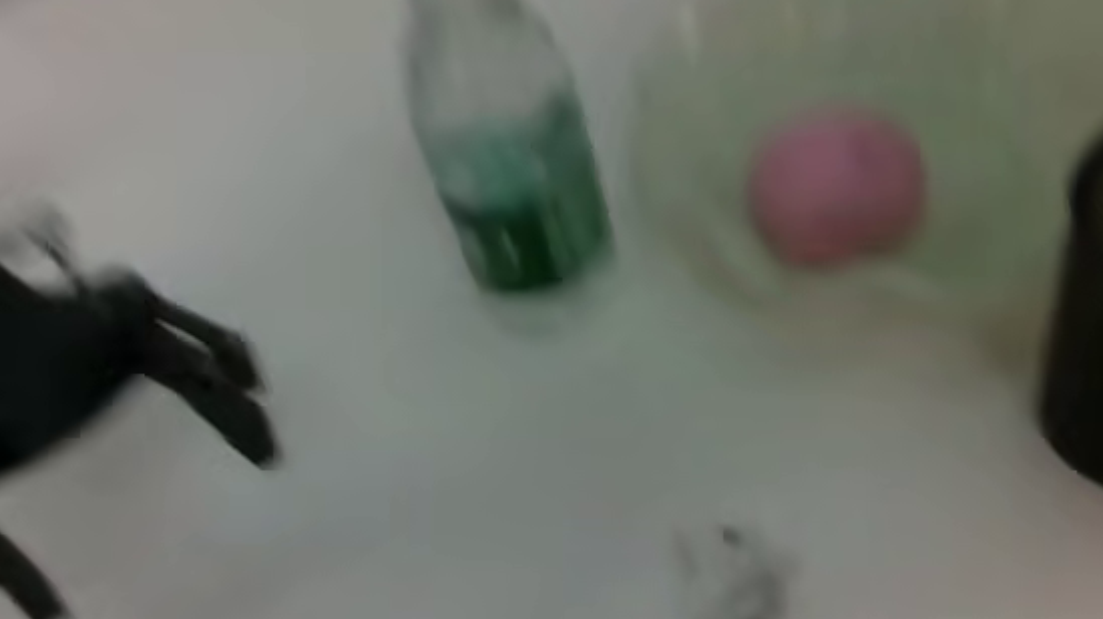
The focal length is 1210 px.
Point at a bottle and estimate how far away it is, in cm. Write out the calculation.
Location: (497, 119)
Opposite edges: (414, 128), (574, 81)
Size in the image = √((574 - 414)² + (128 - 81)²) = 167 px
True size ≈ 6.1 cm
Distance = focal length × true size / size in the image = 1210 × 6.1 / 167 = 44.2 cm
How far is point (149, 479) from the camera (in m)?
0.468
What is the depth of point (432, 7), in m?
0.379
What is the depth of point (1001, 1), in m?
0.512
